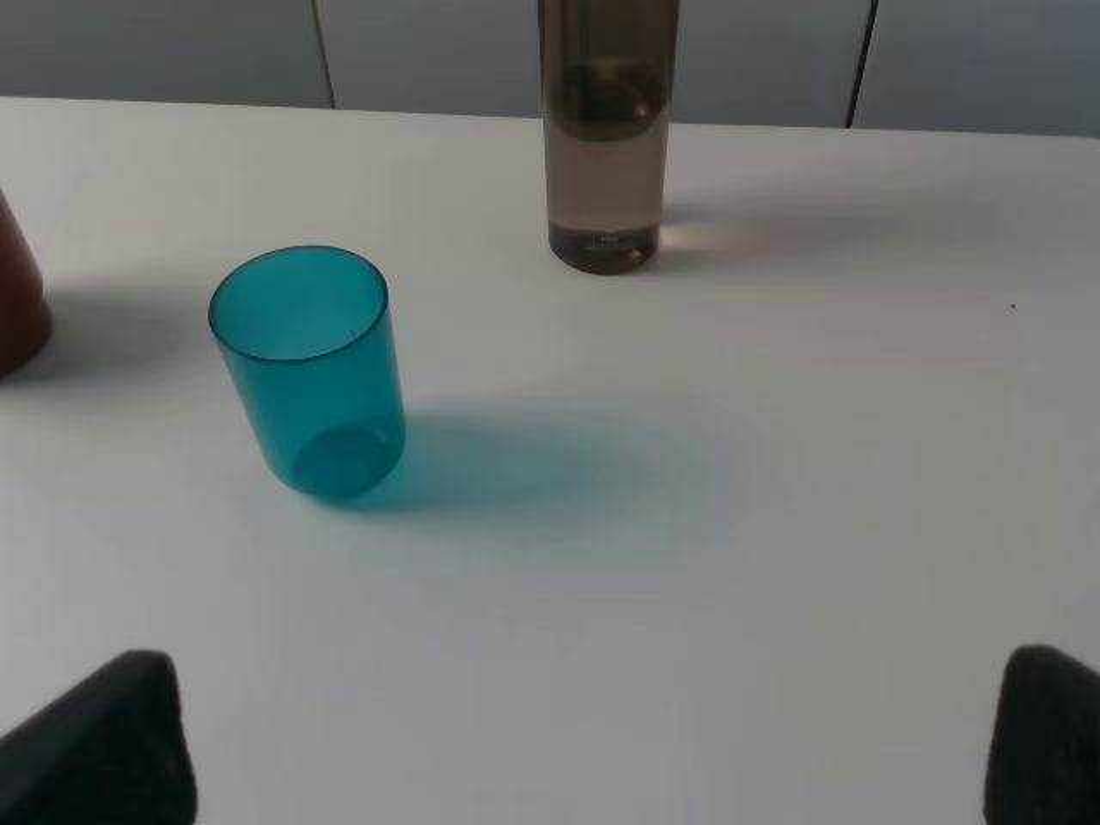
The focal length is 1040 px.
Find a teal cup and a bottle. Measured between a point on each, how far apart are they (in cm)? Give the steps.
Teal cup: pixel (313, 368), depth ≈ 39.4 cm
Bottle: pixel (609, 136), depth ≈ 51.2 cm
Offset in the image plane ≈ 16.7 cm
Depth offset = 51.2 - 39.4 = 11.8 cm
Straight-line distance = √(offset in the image plane² + depth offset²) = √(16.7² + 11.8²) = 20.4 cm
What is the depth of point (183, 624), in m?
0.423
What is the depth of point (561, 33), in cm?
48.0
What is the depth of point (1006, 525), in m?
0.463
